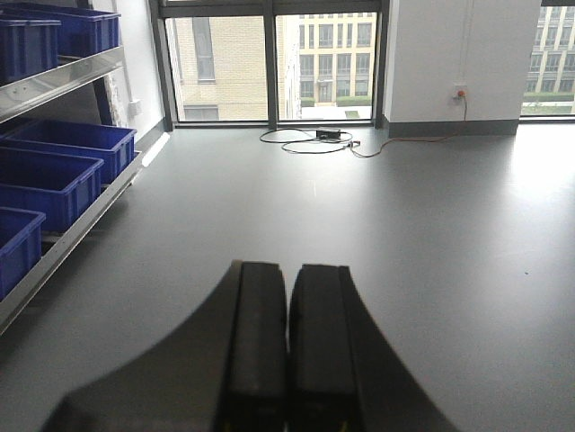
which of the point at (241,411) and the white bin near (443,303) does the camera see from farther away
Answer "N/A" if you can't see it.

N/A

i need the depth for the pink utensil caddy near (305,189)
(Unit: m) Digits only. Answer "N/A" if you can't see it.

N/A

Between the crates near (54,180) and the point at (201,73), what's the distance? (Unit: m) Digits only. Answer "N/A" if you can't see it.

1.84

